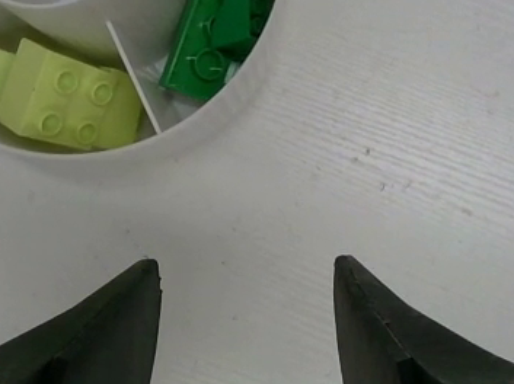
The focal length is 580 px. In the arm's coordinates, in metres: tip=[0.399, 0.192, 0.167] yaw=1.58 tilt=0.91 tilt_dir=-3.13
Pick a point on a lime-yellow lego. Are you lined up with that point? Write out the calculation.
Lime-yellow lego: at (60, 93)
Going straight down, the gripper lands at: (260, 245)
Error right in the picture: about -0.067 m
Error up in the picture: about 0.058 m
Picture right, in the arm's axes = (cos(yaw), sin(yaw)) = (cos(1.58), sin(1.58)) = (-0.009, 1.000)
Picture up, in the arm's axes = (-sin(yaw), cos(yaw)) = (-1.000, -0.009)
Move = error right * picture right + error up * picture up = -0.067 * (-0.009, 1.000) + 0.058 * (-1.000, -0.009) = (-0.057, -0.068) m
New position = tip + move = (0.399, 0.192) + (-0.057, -0.068) = (0.342, 0.124) m
Distance to move = sqrt((-0.057)^2 + (-0.068)^2) = 0.089 m
Lined up (within 0.02 m)? 0.089 >= 0.02, so no
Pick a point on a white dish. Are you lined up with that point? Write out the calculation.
White dish: at (162, 141)
Going straight down, the gripper lands at: (260, 245)
Error right in the picture: about -0.030 m
Error up in the picture: about 0.039 m
Picture right, in the arm's axes = (cos(yaw), sin(yaw)) = (cos(1.58), sin(1.58)) = (-0.009, 1.000)
Picture up, in the arm's axes = (-sin(yaw), cos(yaw)) = (-1.000, -0.009)
Move = error right * picture right + error up * picture up = -0.030 * (-0.009, 1.000) + 0.039 * (-1.000, -0.009) = (-0.039, -0.030) m
New position = tip + move = (0.399, 0.192) + (-0.039, -0.030) = (0.360, 0.162) m
Distance to move = sqrt((-0.039)^2 + (-0.030)^2) = 0.049 m
Lined up (within 0.02 m)? 0.049 >= 0.02, so no
